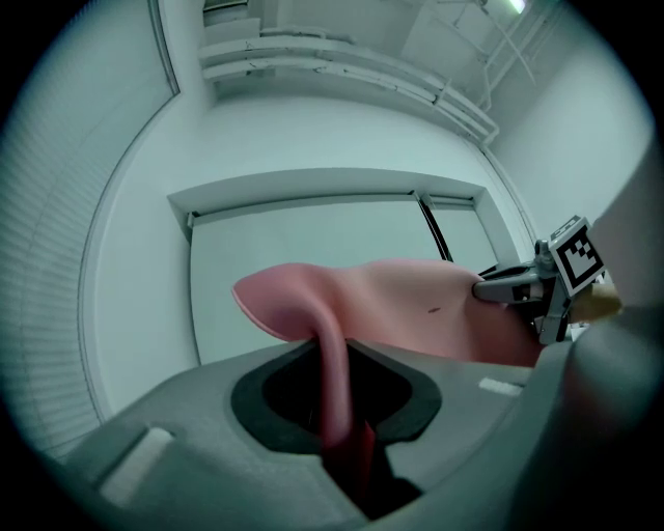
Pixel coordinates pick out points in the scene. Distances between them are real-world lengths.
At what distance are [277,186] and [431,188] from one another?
968 mm

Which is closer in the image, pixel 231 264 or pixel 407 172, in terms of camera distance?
pixel 231 264

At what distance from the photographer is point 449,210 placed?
3.375 feet

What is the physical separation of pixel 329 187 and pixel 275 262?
0.45m

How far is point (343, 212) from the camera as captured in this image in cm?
75.7

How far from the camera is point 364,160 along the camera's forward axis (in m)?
0.69

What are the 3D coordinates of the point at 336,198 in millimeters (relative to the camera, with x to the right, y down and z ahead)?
(26, -333, 775)

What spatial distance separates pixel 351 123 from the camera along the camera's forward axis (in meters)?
0.81

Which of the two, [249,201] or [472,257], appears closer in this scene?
[249,201]

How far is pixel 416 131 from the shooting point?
96.7cm

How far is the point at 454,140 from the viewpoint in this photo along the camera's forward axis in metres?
1.15

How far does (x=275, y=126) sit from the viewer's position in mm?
693

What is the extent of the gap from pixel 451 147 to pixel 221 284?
2.00 meters

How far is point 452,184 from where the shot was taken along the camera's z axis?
89.0 cm

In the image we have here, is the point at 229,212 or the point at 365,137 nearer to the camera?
the point at 229,212

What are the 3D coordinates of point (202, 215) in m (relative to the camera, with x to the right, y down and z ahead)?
(-0.639, -0.237, 0.632)

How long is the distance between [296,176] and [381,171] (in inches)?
16.60

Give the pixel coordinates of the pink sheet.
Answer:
(333,372)
